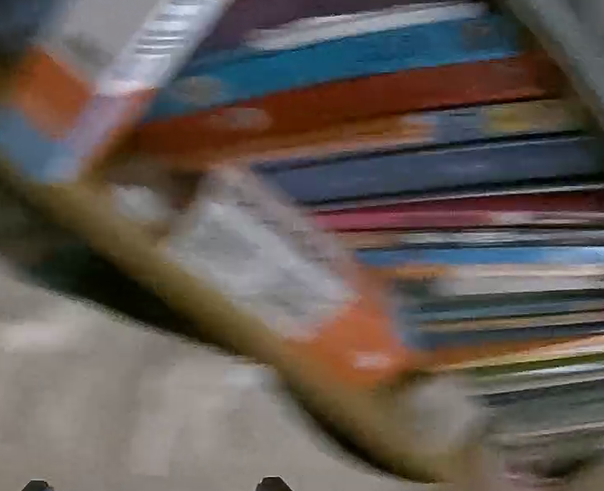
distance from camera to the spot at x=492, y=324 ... 40.6 cm
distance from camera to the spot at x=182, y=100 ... 33.4 cm
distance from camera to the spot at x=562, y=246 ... 37.9 cm
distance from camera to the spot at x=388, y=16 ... 32.0 cm
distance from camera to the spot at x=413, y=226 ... 37.2 cm
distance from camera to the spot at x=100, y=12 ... 24.8 cm
